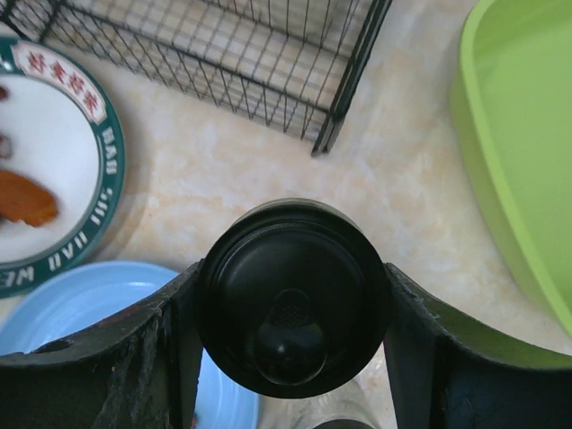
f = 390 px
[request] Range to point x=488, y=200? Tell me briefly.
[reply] 27.5 centimeters, roughly.
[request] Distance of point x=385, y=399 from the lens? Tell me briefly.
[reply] Point x=385, y=399 sits about 30.6 centimeters away.
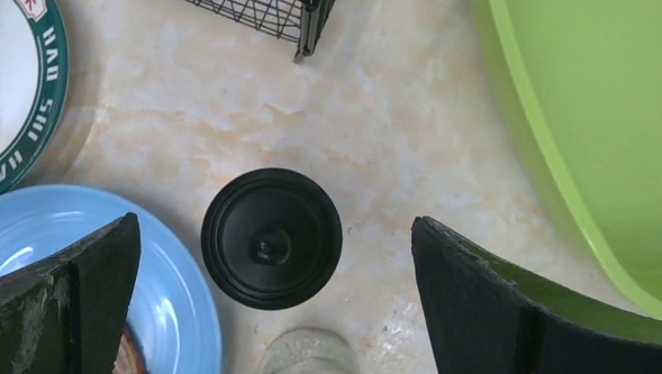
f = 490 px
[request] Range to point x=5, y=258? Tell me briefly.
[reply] 29.2 centimeters, roughly.
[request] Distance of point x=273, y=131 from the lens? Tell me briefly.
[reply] Point x=273, y=131 sits about 31.9 centimeters away.
